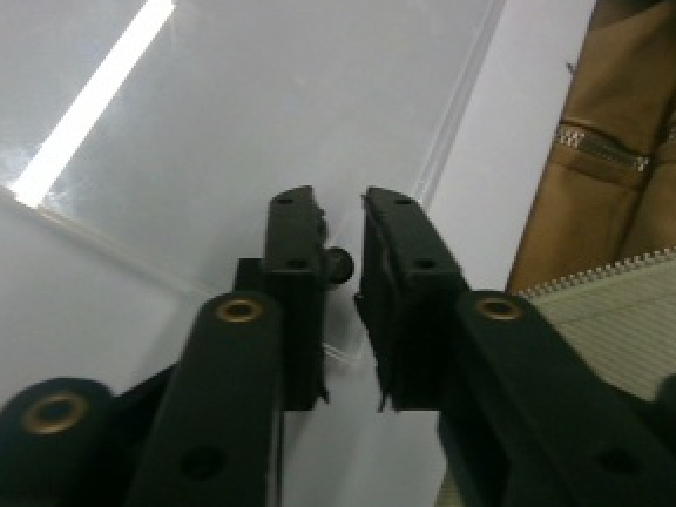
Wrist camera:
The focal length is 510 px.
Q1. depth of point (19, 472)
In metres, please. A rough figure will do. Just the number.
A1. 0.05

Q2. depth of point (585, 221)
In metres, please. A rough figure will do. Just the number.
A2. 0.18

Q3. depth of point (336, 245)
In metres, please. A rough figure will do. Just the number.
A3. 0.11

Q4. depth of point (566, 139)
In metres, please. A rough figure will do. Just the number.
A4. 0.20

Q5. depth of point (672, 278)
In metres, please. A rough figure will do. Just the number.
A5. 0.14

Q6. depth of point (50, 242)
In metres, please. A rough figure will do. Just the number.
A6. 0.10

